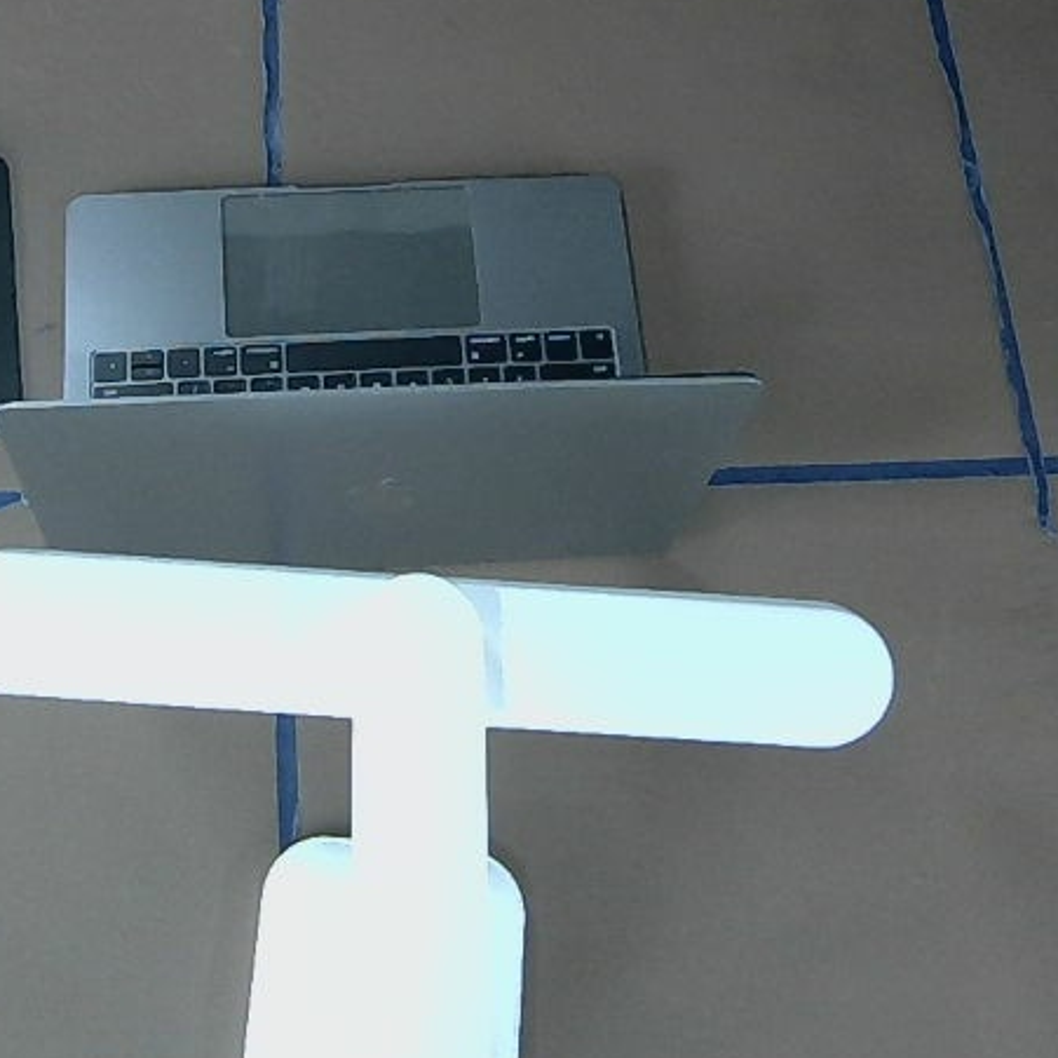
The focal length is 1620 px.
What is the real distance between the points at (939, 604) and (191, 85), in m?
0.494
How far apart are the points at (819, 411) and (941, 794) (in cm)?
20.0
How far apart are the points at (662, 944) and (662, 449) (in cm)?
24.6
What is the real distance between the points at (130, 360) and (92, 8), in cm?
23.4
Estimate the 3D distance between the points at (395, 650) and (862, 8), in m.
0.645
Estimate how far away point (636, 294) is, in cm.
88.3
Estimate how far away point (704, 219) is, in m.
0.913
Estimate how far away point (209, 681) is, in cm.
46.2
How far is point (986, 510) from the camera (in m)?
0.848
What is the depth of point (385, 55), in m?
0.945
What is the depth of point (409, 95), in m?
0.933
